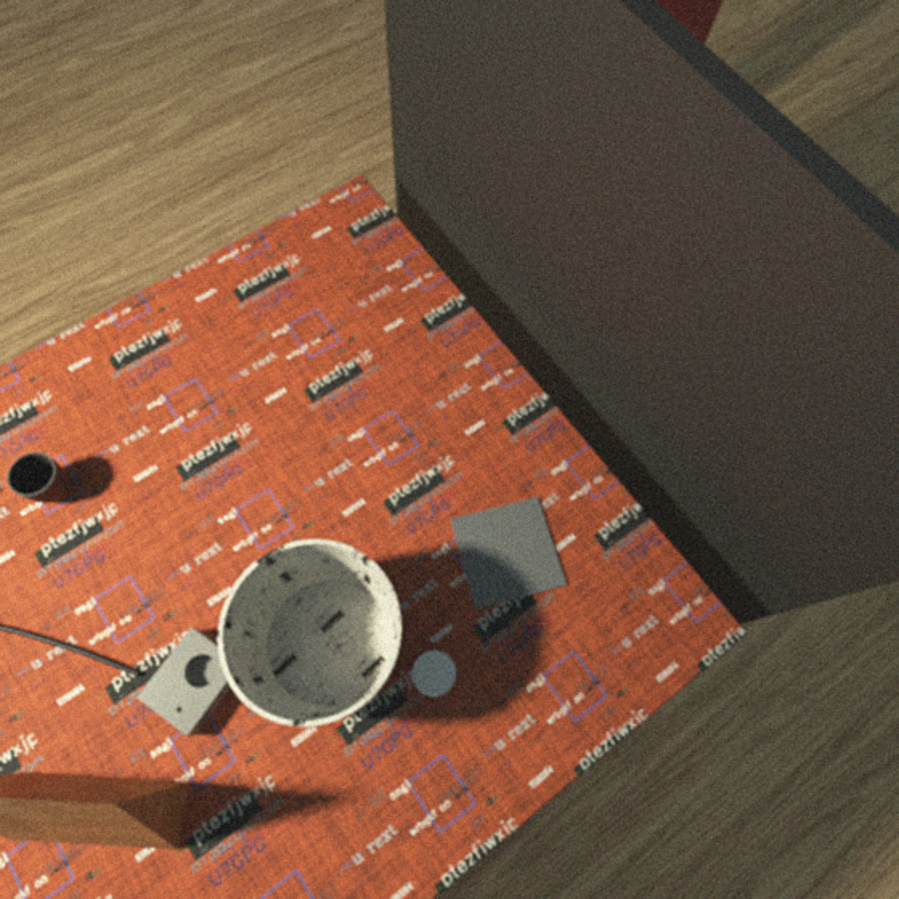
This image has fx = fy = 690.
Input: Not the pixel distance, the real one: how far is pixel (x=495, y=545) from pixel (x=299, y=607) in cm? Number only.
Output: 20.2
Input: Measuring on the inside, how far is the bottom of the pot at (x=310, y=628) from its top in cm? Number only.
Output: 10.8
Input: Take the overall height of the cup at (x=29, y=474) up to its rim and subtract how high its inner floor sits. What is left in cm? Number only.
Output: 4.3
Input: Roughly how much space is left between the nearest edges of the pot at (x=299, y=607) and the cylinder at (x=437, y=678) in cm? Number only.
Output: 1.9
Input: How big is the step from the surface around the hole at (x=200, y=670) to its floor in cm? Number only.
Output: 1.6
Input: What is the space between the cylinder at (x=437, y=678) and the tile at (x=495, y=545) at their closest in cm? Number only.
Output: 5.3
